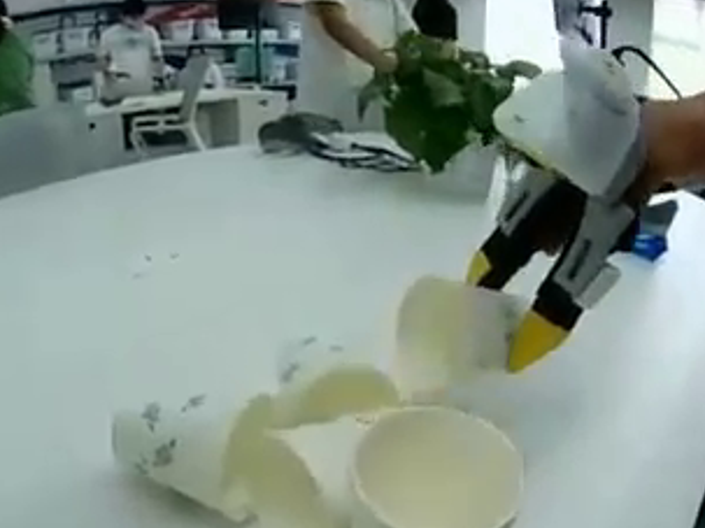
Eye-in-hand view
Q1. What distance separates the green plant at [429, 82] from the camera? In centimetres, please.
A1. Estimated at 81 centimetres.

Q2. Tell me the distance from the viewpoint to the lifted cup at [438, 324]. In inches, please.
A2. It's roughly 12 inches from the lens.

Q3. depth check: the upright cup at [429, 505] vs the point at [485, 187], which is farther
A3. That's the point at [485, 187].

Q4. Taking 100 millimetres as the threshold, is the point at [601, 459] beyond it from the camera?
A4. Yes.

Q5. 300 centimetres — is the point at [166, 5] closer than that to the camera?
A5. No.

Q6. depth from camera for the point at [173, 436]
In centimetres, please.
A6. About 24 centimetres from the camera.

